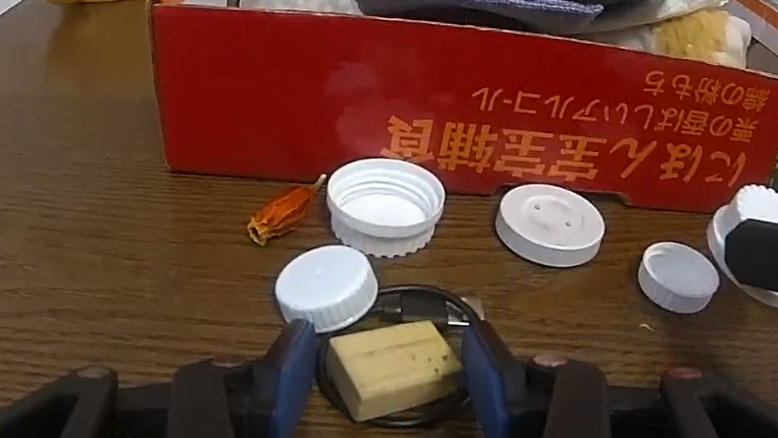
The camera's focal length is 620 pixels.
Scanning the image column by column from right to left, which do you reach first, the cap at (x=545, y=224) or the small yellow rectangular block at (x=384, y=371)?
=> the cap
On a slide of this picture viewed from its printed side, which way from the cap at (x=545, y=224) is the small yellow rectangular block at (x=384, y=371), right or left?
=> left
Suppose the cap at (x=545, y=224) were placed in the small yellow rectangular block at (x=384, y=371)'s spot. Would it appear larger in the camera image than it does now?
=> yes
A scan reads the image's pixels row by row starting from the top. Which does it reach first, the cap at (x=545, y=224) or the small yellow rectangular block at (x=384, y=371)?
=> the cap
